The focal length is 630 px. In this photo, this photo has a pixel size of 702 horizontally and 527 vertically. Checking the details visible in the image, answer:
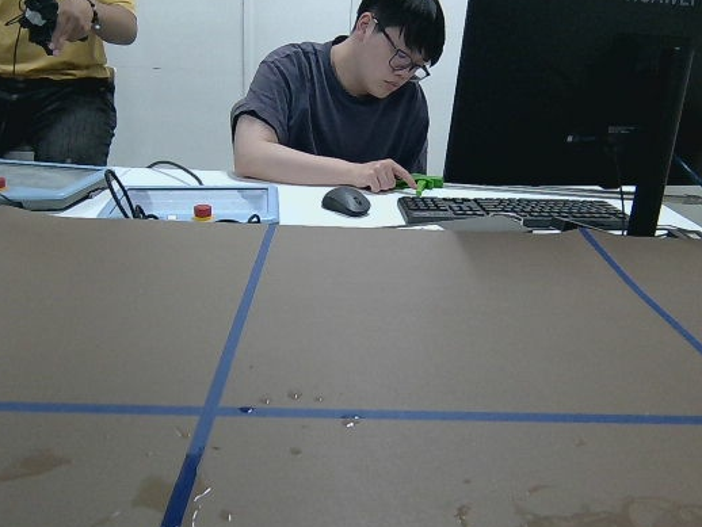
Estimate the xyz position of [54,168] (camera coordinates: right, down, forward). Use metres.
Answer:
(-0.604, -0.194, 1.280)

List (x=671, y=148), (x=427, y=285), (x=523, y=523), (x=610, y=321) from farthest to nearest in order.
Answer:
(x=671, y=148) → (x=427, y=285) → (x=610, y=321) → (x=523, y=523)

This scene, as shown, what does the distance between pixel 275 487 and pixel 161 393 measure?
0.416ft

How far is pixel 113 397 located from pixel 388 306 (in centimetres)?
25.7

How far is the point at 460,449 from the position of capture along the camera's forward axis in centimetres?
39.8

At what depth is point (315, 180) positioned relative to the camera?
1336 mm

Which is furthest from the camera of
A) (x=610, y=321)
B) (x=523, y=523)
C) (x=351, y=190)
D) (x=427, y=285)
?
(x=351, y=190)

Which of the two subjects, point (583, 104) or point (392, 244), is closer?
point (392, 244)

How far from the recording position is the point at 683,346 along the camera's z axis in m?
0.54

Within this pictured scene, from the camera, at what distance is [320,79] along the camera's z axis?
56.23 inches

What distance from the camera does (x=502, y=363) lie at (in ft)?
1.64

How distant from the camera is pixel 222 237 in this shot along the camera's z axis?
741 mm

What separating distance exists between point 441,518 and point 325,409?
11.8 cm

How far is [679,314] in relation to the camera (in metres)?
0.59

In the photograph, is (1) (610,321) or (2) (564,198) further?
(2) (564,198)

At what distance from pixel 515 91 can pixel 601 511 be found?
63.4cm

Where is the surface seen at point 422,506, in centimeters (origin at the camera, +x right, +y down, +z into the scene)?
(4.0, 13.6, 35.0)

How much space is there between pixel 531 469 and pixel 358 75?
44.78 inches

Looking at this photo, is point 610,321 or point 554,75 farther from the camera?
point 554,75

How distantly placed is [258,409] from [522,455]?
0.578ft

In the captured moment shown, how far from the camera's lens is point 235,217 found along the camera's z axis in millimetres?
1045

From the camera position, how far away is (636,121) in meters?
0.91

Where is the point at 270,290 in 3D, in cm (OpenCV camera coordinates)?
(-7.8, 2.6, 60.9)
